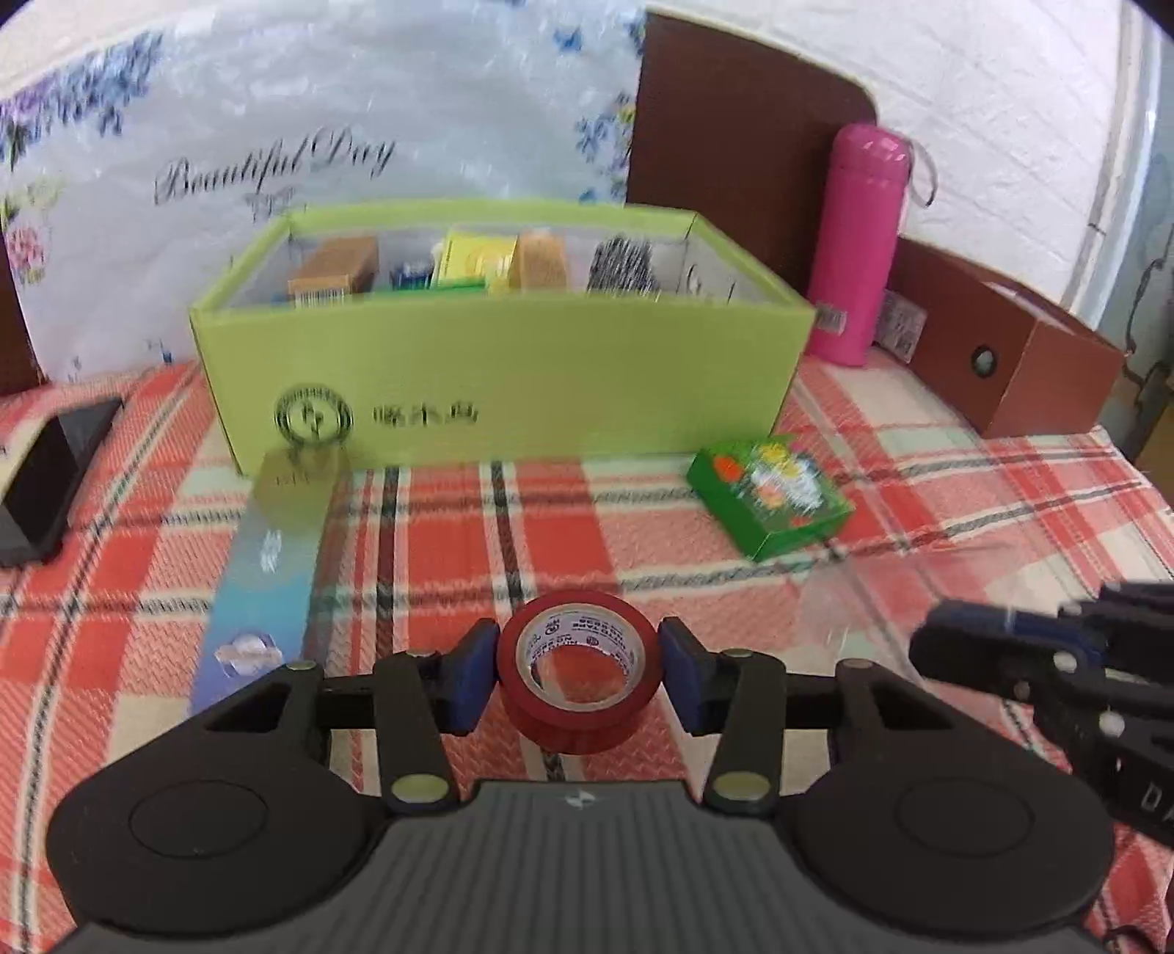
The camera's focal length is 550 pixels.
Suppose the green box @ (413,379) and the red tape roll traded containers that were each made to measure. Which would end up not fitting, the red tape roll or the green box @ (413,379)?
the green box
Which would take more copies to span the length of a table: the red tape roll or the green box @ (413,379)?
the red tape roll
